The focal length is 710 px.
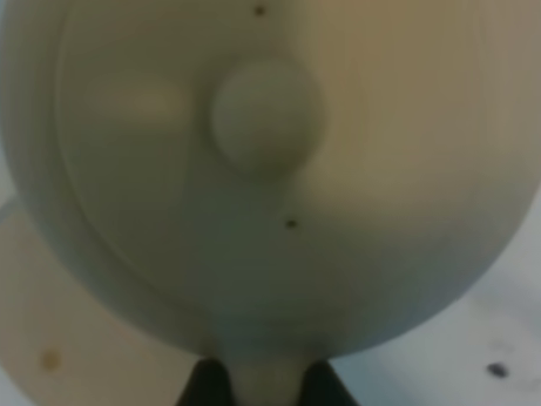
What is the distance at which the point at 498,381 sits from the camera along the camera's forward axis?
0.866 ft

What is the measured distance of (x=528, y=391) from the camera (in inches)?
10.34

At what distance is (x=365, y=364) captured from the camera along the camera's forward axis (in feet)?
0.901

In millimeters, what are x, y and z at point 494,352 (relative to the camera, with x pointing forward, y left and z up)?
(261, -80, -54)

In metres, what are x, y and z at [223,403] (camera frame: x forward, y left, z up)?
(0.104, 0.007, -0.029)

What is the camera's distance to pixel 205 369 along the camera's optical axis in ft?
0.378

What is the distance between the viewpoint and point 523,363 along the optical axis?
26.0 centimetres

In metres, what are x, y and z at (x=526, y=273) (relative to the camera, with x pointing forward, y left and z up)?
(0.252, -0.088, -0.025)

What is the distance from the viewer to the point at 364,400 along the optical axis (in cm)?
28.0

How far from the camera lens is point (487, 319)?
25.9cm

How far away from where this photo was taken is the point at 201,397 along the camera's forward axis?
0.104 meters

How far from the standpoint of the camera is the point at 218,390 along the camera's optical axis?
107 millimetres
